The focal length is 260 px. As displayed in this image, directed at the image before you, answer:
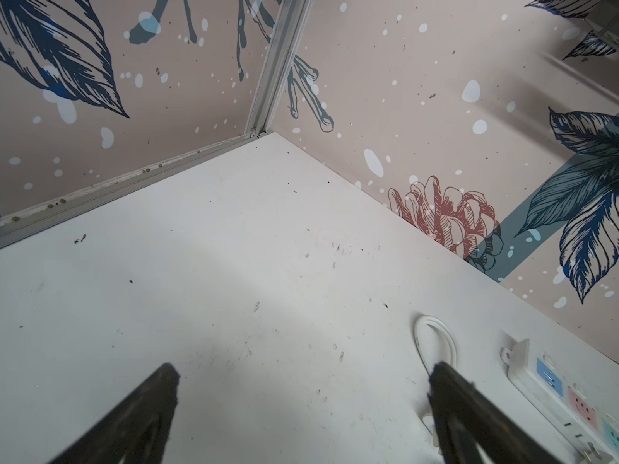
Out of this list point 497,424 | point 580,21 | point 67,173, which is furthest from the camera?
point 580,21

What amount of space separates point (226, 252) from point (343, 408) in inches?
7.29

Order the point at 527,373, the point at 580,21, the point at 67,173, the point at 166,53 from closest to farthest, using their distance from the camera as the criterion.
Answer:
the point at 67,173 → the point at 166,53 → the point at 527,373 → the point at 580,21

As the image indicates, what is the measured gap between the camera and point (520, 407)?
0.336 metres

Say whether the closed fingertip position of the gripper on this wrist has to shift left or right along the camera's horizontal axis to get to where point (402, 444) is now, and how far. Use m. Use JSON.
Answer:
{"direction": "right", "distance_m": 0.086}

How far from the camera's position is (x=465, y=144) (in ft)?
1.666

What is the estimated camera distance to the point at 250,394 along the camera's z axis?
8.27 inches

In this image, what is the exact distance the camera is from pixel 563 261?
0.538 meters

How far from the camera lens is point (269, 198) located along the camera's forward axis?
0.397 metres

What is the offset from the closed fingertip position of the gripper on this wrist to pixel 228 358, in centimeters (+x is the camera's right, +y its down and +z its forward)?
(-6.5, 5.0, 12.5)

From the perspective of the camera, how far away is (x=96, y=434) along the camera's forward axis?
0.210ft

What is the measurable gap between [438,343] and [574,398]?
18.0cm

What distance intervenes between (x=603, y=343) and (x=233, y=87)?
2.969 feet

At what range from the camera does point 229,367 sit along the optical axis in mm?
216

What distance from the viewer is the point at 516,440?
64 millimetres

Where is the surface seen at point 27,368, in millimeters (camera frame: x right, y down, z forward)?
(-179, 81, 162)

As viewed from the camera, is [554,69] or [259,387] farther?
[554,69]

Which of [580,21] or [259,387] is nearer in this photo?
[259,387]

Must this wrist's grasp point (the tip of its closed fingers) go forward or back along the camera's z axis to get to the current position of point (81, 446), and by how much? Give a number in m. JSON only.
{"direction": "back", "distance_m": 0.034}

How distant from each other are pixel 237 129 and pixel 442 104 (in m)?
0.418

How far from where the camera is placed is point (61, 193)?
0.298 meters

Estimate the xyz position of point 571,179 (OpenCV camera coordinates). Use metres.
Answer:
(0.469, -0.087, 0.479)

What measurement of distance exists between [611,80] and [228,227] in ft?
2.000

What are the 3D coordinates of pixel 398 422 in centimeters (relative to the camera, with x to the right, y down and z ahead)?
(8.2, 16.6, 25.0)

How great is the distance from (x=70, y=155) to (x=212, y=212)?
164 millimetres

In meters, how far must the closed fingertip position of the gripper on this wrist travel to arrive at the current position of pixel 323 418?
0.162

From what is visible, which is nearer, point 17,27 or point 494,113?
point 17,27
